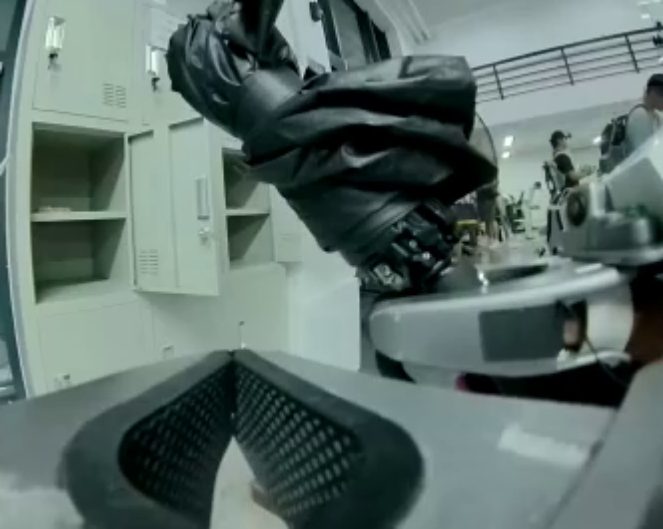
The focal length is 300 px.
> Who's farther from the camera here, the surface at x=202, y=122 or the surface at x=348, y=310? Answer in a sentence.
The surface at x=348, y=310 is the more distant one.
> Which object has the greater depth, the surface at x=72, y=446 or the surface at x=16, y=198? Tell me briefly.
Probably the surface at x=16, y=198.
> Work out how far the surface at x=190, y=168 is from the camera's viewpoint. Give it in inches. Answer in a sentence.
I'd estimate 23.3 in.
> Next: the surface at x=268, y=202 or the surface at x=22, y=140, which is closer to the camera? Tell me briefly.
the surface at x=22, y=140
> Distance of the surface at x=72, y=446 relative to the surface at x=190, y=168, in inches? Answer in a sentence.
I get 25.7 in.
> How much is the distance from the surface at x=348, y=310 to the surface at x=16, y=198, in inches? Tell me briefly.
Roughly 55.1 in.
